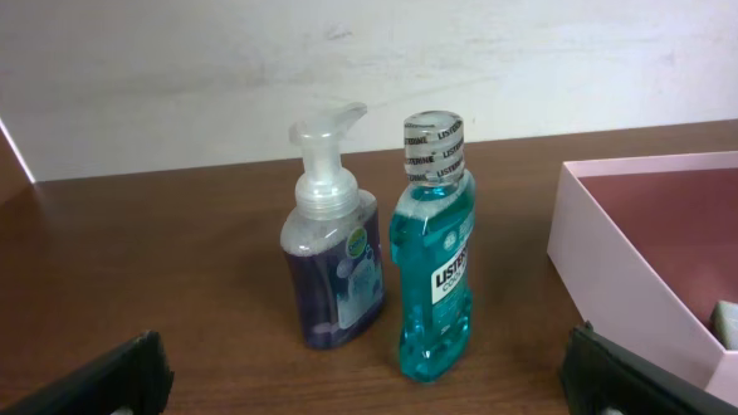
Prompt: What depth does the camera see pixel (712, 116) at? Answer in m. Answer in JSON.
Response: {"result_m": 0.604}

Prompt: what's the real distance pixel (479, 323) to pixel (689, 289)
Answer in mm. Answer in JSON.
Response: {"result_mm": 173}

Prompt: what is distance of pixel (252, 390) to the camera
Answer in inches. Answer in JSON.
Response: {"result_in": 11.1}

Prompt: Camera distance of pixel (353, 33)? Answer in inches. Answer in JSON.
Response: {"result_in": 21.4}

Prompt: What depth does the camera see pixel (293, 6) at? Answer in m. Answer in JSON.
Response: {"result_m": 0.528}

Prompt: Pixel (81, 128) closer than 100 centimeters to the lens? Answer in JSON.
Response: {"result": true}

